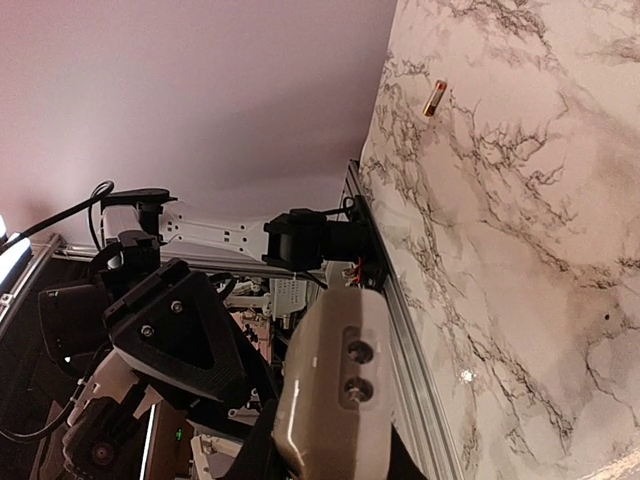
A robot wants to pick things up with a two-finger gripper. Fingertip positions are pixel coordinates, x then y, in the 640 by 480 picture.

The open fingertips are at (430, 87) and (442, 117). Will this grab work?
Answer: Yes

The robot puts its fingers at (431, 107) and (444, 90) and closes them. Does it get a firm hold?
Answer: No

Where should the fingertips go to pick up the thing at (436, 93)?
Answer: [[430, 88], [443, 114]]

